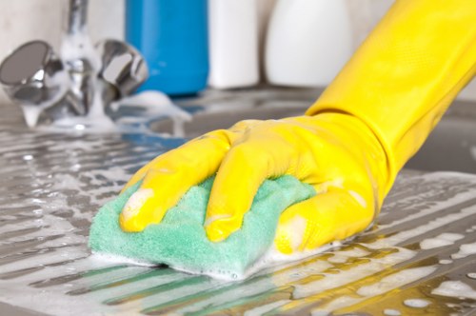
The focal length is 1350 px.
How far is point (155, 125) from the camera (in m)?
1.224
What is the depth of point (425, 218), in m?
0.838
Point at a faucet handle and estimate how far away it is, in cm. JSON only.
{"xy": [121, 66], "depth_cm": 118.3}
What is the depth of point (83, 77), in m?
1.164
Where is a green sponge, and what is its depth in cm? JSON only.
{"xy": [190, 231], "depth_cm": 70.6}
